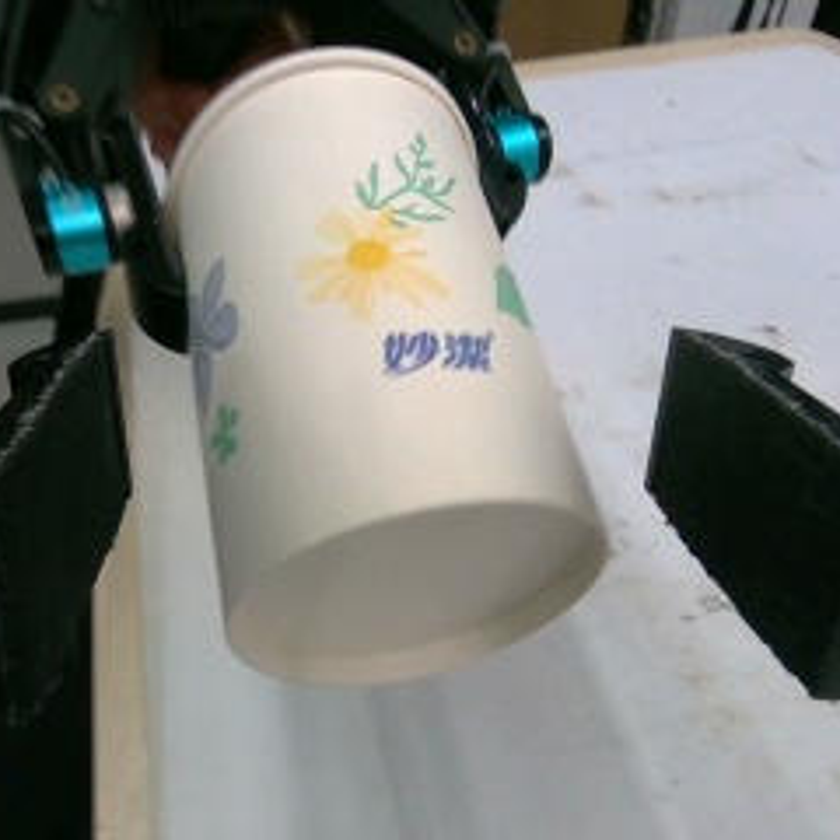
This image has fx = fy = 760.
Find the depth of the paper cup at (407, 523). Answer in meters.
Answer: 0.086 m
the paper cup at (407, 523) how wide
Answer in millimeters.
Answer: 48 mm
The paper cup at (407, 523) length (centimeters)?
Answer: 9.6 cm
